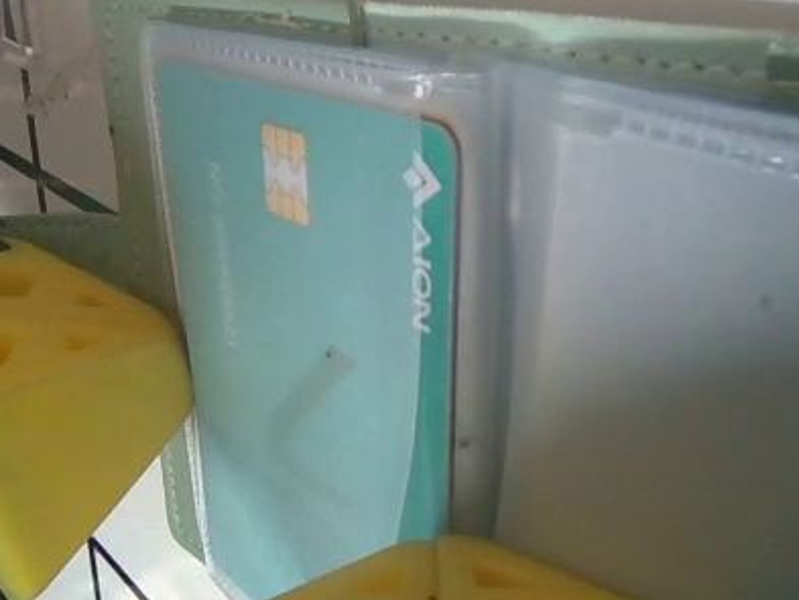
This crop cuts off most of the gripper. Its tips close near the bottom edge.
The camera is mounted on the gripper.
Query: Based on this wrist cam shot, is the teal card at (312, 204) left of where the TCP is now?
Result: Yes
